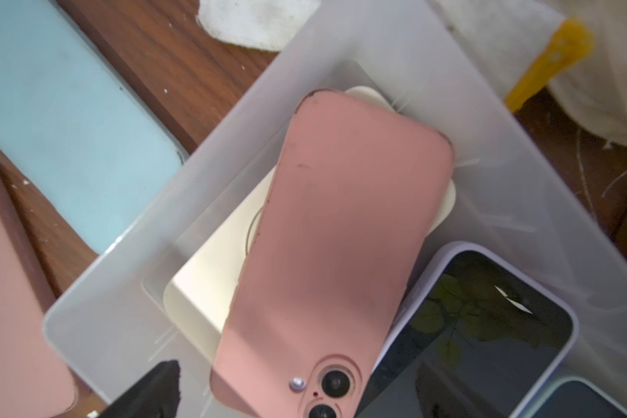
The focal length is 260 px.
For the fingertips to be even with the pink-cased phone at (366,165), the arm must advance 0.056 metres.
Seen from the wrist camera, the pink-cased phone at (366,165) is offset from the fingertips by 0.038 metres to the right.
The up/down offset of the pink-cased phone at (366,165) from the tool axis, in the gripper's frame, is 0.060 metres up.
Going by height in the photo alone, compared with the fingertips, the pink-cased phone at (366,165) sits higher.
